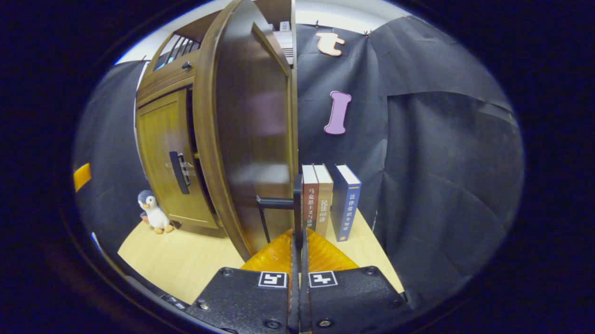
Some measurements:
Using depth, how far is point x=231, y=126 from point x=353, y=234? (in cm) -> About 60.0 cm.
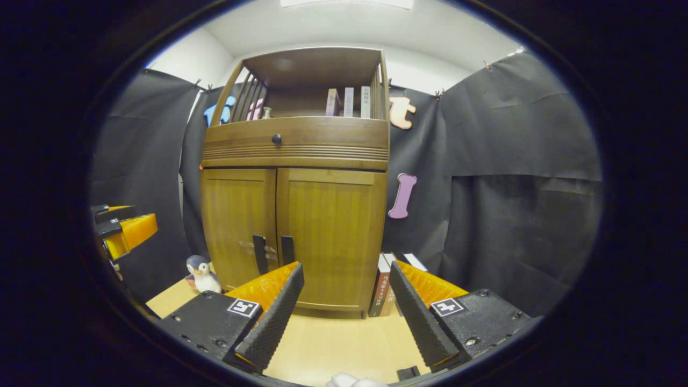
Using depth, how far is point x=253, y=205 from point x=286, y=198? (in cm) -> About 10.0 cm.
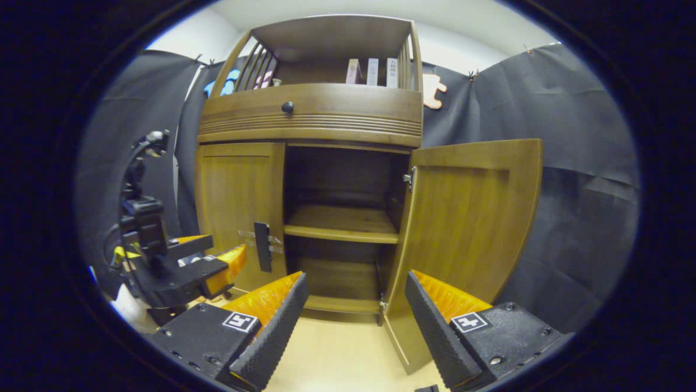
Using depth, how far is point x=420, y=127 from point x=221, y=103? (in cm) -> About 48.5 cm.
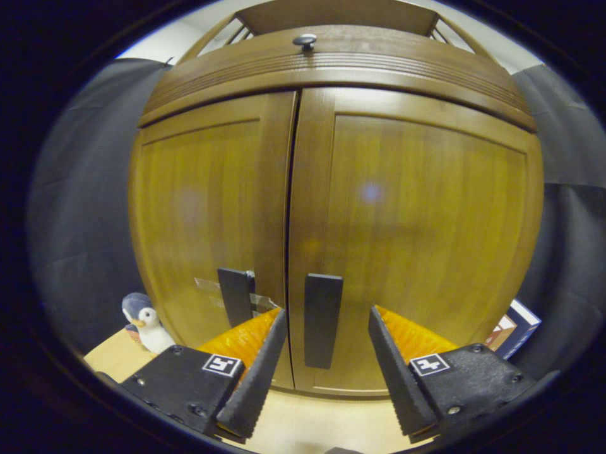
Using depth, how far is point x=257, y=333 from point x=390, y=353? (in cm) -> About 8.3 cm.
